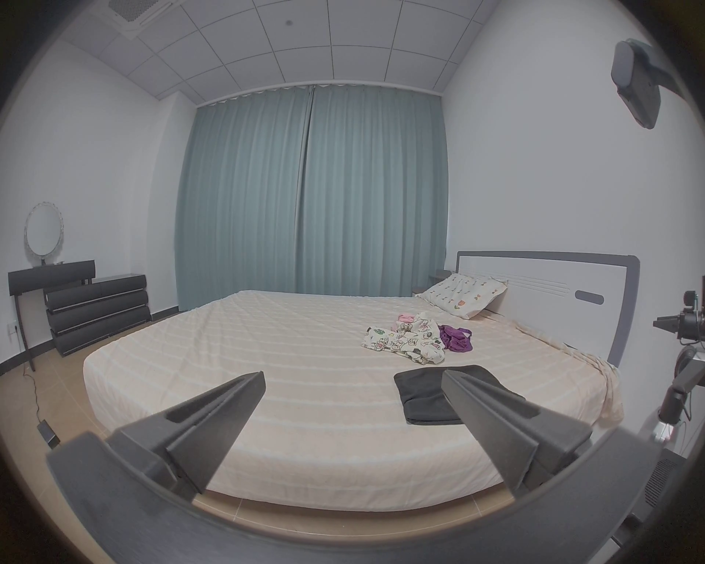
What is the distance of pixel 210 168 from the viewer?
1776 millimetres

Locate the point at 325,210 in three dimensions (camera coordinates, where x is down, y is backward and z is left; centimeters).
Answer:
(-75.2, -190.5, 26.9)

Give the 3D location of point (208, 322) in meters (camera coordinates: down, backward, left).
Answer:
(0.207, -0.834, 0.746)

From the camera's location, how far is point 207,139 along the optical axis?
171.0cm

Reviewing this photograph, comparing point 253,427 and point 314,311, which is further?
point 314,311

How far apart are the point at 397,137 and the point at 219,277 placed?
2.62 meters

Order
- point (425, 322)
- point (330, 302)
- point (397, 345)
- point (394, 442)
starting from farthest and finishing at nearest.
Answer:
point (330, 302), point (425, 322), point (397, 345), point (394, 442)

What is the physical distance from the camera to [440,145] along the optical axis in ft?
5.93

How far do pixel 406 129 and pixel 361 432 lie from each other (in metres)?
2.62

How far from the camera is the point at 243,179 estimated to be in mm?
1821

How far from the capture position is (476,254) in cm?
139.7

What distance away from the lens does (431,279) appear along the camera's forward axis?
2.06m

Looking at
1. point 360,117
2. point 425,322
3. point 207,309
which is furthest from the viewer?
point 360,117

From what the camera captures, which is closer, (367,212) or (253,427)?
(253,427)

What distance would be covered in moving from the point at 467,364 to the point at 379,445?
1.539ft

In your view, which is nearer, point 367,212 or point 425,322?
point 425,322

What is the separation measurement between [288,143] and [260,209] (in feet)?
2.68

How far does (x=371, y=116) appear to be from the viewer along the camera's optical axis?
1.76 meters

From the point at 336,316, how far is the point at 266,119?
7.893ft

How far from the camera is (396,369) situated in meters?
0.59

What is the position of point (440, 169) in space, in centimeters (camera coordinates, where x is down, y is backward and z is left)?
(-128.3, -186.0, -100.6)

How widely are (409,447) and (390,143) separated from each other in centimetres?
244.7

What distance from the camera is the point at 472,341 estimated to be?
78.2 cm
